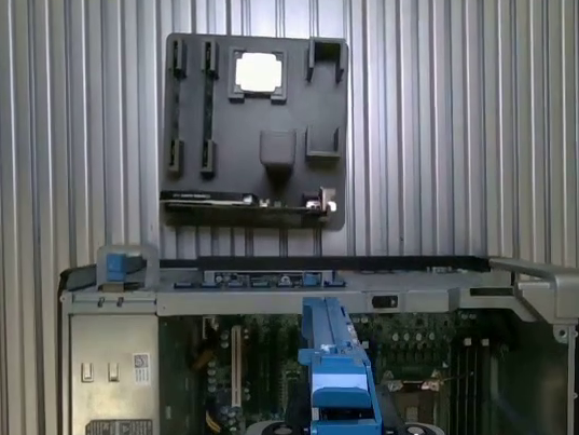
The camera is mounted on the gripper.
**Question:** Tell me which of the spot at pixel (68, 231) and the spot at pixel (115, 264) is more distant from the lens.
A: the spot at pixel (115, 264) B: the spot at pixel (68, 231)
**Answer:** B

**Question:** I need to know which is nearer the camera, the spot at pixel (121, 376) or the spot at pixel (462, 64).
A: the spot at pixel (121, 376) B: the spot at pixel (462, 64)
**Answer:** A

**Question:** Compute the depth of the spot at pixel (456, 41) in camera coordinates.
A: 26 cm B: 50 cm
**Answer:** B

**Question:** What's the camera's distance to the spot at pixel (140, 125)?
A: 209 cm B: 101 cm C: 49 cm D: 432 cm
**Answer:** C

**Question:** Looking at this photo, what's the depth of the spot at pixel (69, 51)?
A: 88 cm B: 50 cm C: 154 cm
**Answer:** B

